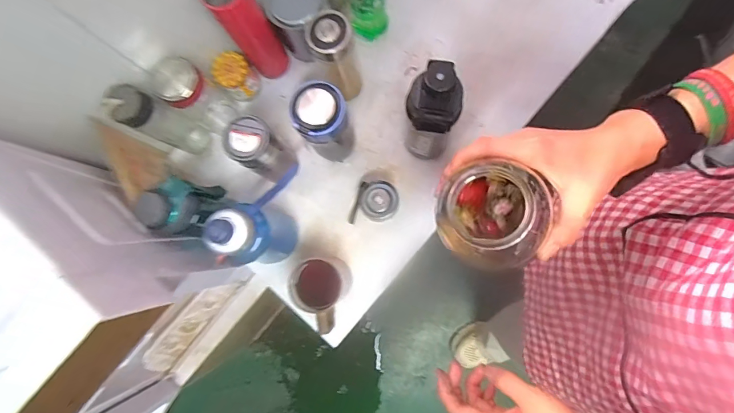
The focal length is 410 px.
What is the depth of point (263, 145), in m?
0.591
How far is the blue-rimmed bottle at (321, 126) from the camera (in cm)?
62.4
